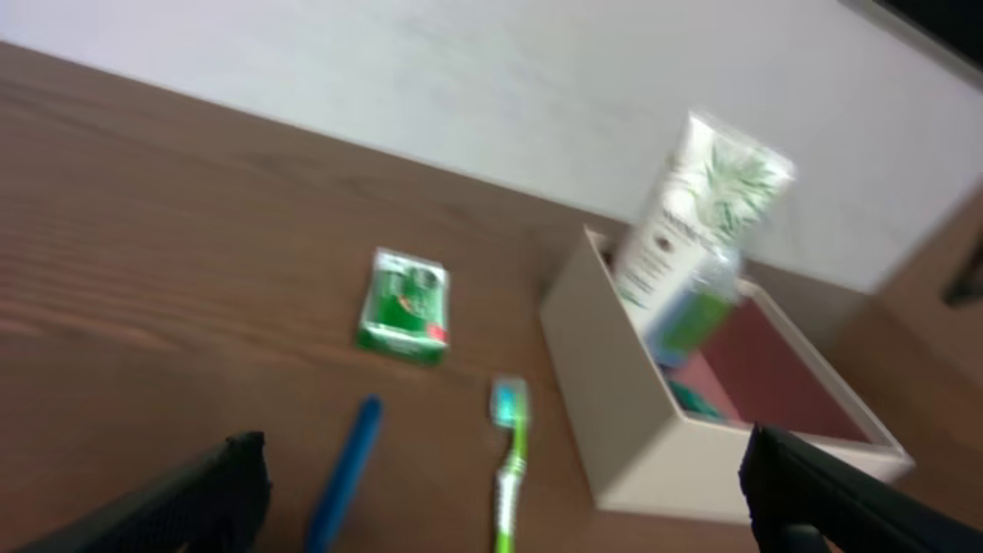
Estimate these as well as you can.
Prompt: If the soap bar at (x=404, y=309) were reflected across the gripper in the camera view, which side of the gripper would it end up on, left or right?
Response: right

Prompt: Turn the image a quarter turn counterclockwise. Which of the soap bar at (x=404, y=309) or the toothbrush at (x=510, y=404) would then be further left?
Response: the soap bar

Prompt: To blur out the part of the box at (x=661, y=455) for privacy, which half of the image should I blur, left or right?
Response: right

